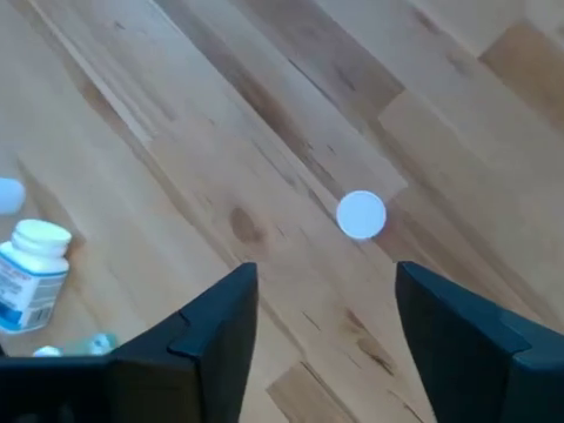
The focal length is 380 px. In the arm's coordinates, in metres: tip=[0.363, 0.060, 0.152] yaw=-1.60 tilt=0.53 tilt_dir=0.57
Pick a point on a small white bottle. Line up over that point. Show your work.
Small white bottle: at (361, 216)
Where the gripper would land: (385, 256)
Gap right in the picture ≈ -0.007 m
Gap up in the picture ≈ 0.024 m
Picture right, in the arm's axes = (cos(yaw), sin(yaw)) = (cos(-1.60), sin(-1.60)) = (-0.029, -1.000)
Picture up, in the arm's axes = (-sin(yaw), cos(yaw)) = (1.000, -0.029)
Move = gap right * picture right + gap up * picture up = -0.007 * (-0.029, -1.000) + 0.024 * (1.000, -0.029) = (0.024, 0.006) m
New position = tip + move = (0.363, 0.060) + (0.024, 0.006) = (0.387, 0.066) m
Length of the move = sqrt(0.024^2 + 0.006^2) = 0.025 m
Lined up to begin with (within 0.02 m)? 0.025 >= 0.02, so no
